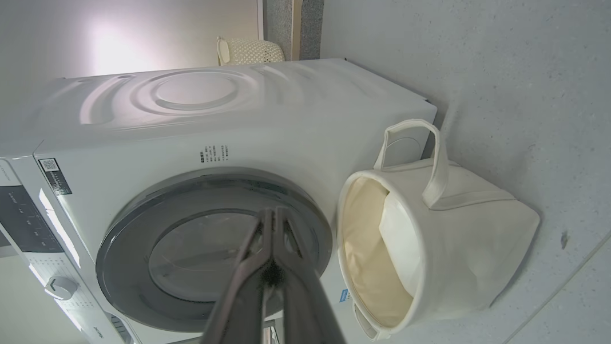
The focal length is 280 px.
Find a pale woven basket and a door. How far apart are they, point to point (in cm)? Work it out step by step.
Pale woven basket: pixel (250, 51), depth ~ 104.5 cm
Door: pixel (213, 256), depth ~ 63.4 cm
Gap in the image plane ~ 64.7 cm
Depth gap = 104.5 - 63.4 = 41.1 cm
Distance = sqrt(gap in the image plane**2 + depth gap**2) = sqrt(64.7**2 + 41.1**2) = 76.7 cm
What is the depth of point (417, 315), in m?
0.416
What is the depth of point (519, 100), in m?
0.423
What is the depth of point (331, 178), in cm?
57.1
